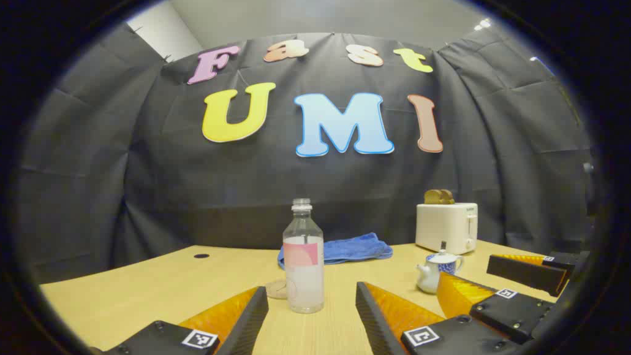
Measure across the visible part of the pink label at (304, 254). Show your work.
Actual size ≈ 5.1 cm
Edges: (283, 254), (317, 254)
Apparent size = 317 − 283 = 34 px
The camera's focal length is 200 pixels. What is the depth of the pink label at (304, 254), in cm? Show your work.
Depth = focal length × actual size / apparent size = 200 × 5.1 / 34 = 30.0 cm
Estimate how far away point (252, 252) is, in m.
0.71
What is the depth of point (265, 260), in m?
0.61
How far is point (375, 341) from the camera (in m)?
0.07
